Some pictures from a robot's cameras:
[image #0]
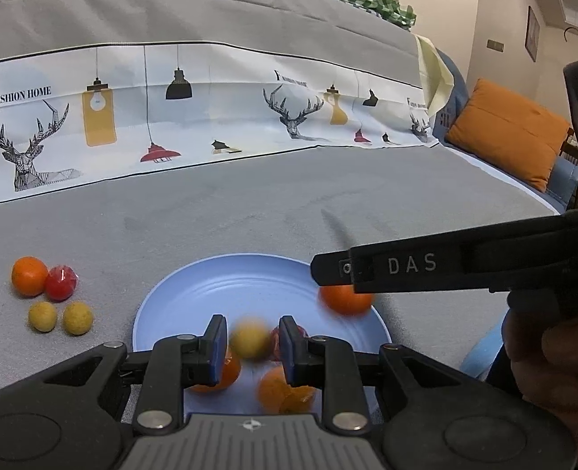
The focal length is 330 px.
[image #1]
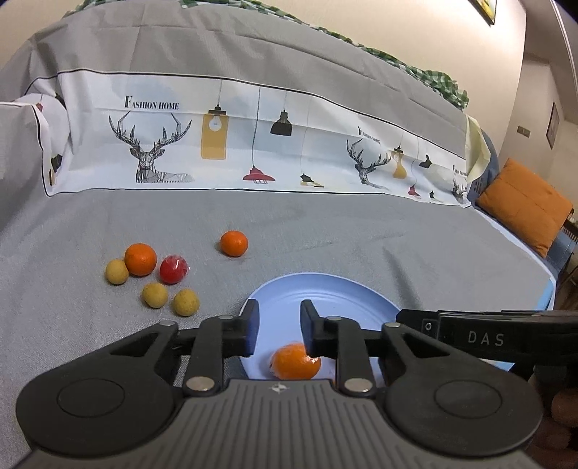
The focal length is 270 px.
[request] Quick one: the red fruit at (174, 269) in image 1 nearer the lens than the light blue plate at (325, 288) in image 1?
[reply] yes
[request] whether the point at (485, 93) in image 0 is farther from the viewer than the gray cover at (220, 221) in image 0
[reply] yes
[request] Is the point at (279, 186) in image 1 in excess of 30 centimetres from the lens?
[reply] yes
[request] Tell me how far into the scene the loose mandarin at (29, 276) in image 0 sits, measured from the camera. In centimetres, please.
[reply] It's 23.0 centimetres away.
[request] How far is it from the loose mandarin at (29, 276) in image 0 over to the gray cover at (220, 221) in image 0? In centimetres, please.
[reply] Somewhere around 24.4 centimetres.
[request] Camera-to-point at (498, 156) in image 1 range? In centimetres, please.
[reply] Roughly 153.1 centimetres from the viewpoint.
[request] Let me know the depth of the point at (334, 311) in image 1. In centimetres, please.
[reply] 29.6 centimetres from the camera.
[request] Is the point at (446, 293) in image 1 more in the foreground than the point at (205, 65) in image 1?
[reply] yes
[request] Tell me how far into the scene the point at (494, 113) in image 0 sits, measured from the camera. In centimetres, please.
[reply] Looks like 124.4 centimetres.
